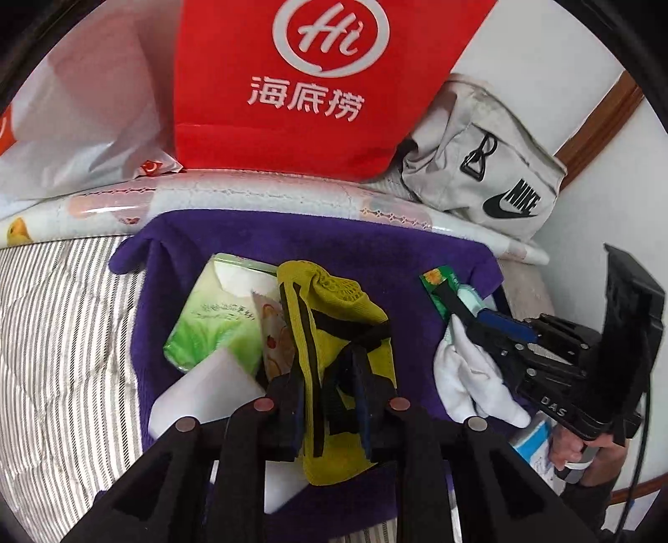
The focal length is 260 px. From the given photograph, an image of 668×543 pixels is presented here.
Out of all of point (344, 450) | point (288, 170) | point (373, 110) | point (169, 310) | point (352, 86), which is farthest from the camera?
point (288, 170)

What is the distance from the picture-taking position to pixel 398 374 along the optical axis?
188 mm

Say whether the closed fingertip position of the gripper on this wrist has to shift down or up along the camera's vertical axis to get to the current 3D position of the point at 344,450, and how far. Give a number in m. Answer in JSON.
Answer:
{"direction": "down", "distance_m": 0.036}

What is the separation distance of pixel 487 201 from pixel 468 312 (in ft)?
0.564

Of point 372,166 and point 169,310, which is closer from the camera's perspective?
point 169,310

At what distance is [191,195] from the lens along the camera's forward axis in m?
0.152

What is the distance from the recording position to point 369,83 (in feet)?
0.522

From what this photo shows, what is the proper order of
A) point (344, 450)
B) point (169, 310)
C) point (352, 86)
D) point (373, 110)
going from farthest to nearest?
1. point (373, 110)
2. point (352, 86)
3. point (169, 310)
4. point (344, 450)

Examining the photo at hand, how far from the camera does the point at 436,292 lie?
222 mm

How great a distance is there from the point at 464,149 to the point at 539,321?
20.3cm

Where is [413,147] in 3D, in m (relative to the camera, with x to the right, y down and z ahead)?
(0.100, -0.169, 0.259)

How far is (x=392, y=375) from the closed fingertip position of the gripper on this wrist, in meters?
0.038

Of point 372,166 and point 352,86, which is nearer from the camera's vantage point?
point 352,86

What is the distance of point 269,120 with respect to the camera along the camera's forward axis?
181 mm

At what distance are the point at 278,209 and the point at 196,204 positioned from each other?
5.9 cm

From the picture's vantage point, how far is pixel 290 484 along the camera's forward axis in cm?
9.3

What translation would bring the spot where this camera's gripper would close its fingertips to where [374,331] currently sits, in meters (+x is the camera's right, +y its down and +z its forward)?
(0.024, -0.013, 0.005)

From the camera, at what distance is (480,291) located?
9.74 inches

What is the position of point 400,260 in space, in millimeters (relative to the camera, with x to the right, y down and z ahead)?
(65, -27, 229)

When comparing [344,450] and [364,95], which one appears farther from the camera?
[364,95]

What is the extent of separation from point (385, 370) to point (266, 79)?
222 millimetres

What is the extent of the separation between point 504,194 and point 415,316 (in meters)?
0.214

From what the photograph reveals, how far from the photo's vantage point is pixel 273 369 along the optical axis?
122 mm

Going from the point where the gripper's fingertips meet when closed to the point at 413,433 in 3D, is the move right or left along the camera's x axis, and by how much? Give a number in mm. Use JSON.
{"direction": "right", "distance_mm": 24}

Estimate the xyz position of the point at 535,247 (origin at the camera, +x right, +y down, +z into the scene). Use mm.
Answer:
(389, -80, 366)

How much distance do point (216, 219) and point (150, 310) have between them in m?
0.073

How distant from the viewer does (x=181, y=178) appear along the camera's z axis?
0.161 meters
